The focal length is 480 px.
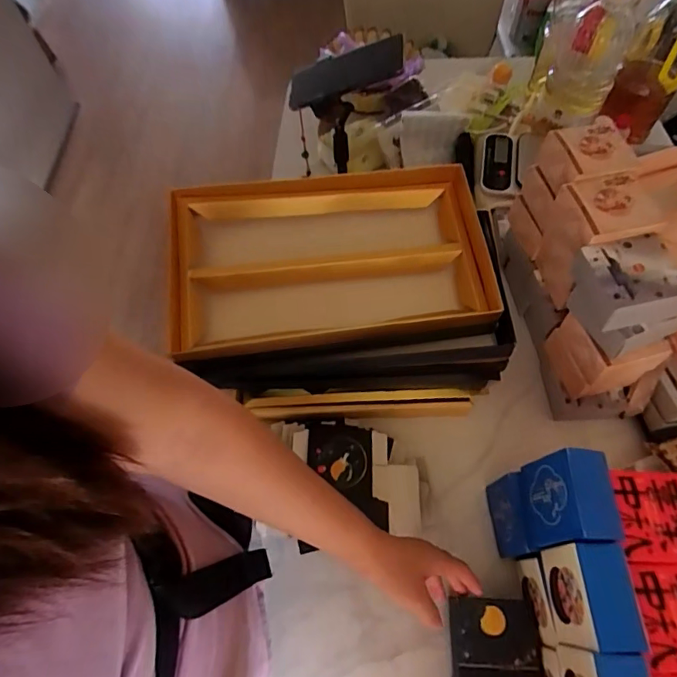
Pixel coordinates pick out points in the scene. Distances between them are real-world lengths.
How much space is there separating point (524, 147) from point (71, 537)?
856mm

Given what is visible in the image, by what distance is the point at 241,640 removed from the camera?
0.430 m

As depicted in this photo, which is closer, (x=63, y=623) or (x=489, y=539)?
(x=63, y=623)

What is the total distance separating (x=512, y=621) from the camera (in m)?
0.537

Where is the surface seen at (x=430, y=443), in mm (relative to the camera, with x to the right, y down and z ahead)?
(129, 147, 683)

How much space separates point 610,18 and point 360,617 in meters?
0.878

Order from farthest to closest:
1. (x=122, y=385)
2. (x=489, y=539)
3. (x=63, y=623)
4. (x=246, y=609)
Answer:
(x=489, y=539), (x=246, y=609), (x=122, y=385), (x=63, y=623)

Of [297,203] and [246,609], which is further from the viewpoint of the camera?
[297,203]

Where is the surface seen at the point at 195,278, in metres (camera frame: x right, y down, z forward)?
(-0.177, -0.075, 0.599)

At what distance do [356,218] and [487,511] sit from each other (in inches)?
17.00

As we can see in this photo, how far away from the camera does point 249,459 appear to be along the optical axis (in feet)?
1.361

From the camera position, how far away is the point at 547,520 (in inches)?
19.70

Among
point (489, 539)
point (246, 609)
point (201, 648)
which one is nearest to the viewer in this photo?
point (201, 648)

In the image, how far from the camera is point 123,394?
1.059 feet

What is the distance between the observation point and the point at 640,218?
0.517 meters

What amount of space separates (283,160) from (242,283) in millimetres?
561

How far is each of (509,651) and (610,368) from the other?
33.0cm

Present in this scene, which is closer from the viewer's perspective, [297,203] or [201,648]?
[201,648]

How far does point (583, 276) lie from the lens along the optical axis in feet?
1.755

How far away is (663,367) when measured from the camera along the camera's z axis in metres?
0.614

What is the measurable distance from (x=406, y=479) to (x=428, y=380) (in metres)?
0.132

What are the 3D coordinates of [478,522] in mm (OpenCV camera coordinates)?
(183, 240, 636)

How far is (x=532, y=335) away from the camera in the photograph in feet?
2.349
